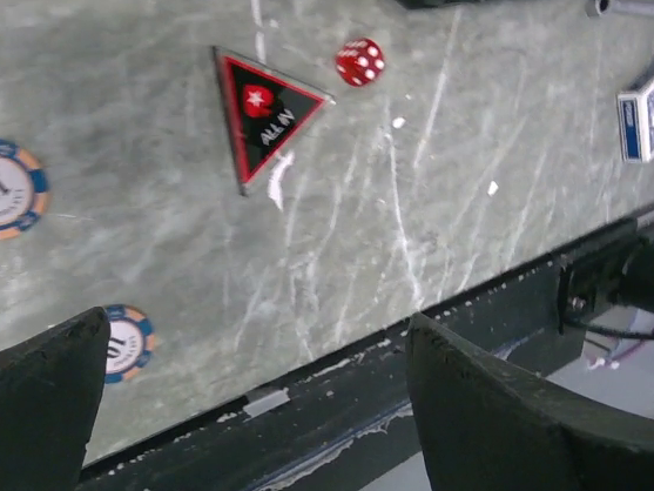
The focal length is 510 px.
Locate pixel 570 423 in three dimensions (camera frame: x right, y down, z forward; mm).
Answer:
(33, 25, 73)

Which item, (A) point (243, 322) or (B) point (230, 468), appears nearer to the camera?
(A) point (243, 322)

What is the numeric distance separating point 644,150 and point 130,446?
45.0 cm

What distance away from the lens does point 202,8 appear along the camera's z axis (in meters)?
0.218

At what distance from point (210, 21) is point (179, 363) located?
0.551 ft

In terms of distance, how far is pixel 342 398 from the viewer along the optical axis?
0.341m

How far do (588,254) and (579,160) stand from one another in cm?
9.0

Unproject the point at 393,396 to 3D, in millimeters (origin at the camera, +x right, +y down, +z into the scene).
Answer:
(48, 110, 372)

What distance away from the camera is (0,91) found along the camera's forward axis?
0.595 feet

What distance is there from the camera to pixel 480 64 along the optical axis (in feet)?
1.079

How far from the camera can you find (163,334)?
0.251m

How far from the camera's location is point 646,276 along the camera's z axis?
1.576 ft

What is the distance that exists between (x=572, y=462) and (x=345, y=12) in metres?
0.244

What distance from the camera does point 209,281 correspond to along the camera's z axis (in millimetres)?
258

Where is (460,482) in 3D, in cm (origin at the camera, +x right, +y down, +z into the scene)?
(2.7, 4.8, 10.5)

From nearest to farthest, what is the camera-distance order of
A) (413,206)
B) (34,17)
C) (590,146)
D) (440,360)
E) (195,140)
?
(440,360) < (34,17) < (195,140) < (413,206) < (590,146)

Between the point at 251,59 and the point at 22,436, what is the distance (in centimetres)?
19.3

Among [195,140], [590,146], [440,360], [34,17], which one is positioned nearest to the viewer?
[440,360]

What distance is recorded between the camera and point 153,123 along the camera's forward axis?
21.9 cm

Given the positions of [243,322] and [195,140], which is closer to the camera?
[195,140]

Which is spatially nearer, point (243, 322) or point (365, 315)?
point (243, 322)

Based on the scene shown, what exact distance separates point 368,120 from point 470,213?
118 millimetres

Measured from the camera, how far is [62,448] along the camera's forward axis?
109 mm
